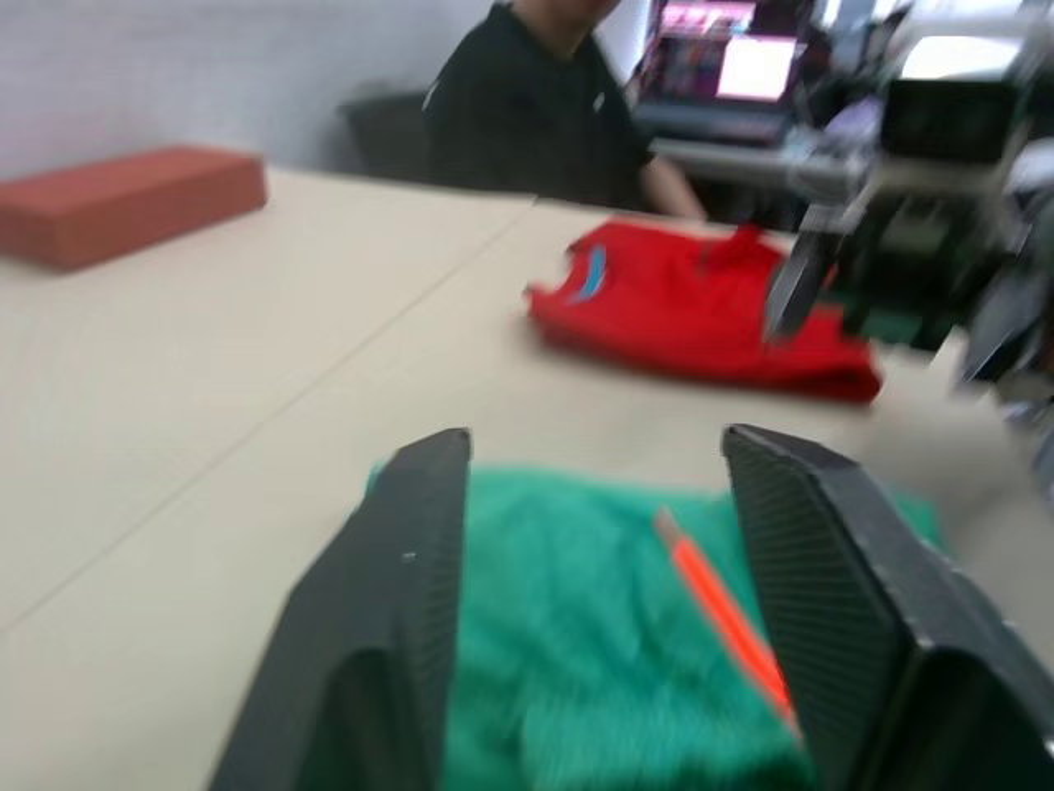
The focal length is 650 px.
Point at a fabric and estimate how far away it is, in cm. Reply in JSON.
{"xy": [544, 106], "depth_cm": 95.3}
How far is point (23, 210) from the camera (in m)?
0.508
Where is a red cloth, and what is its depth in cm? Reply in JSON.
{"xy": [676, 308], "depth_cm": 48.5}
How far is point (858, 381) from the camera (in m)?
0.385
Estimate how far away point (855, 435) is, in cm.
36.1
